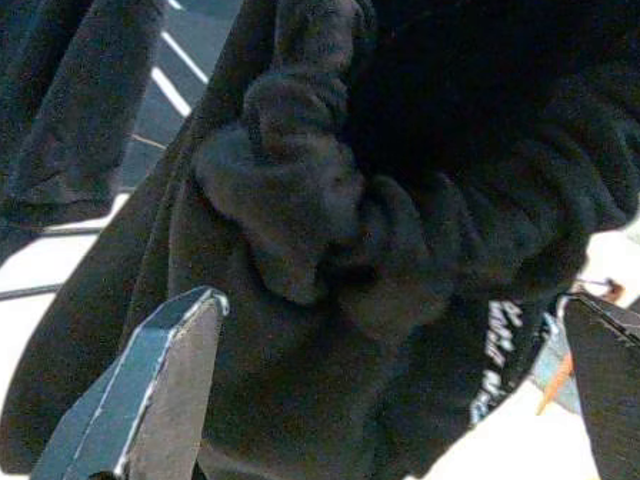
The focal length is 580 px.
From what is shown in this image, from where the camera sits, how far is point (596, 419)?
93mm

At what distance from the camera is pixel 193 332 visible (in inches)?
3.72

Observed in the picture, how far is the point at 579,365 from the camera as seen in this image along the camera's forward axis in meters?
0.10

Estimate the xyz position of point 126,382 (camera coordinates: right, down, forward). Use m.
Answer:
(-0.026, 0.019, 0.079)

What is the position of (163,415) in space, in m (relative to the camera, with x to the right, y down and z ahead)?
(-0.021, 0.023, 0.080)

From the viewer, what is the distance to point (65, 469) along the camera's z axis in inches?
2.66

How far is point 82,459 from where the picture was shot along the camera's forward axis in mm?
68

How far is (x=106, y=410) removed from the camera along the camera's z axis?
0.245 ft

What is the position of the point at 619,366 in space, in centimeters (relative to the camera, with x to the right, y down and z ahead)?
(4.6, 1.9, 8.6)

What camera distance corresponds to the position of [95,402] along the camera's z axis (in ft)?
0.25

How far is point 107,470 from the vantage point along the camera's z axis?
6.6 centimetres

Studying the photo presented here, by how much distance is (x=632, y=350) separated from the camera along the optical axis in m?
0.08
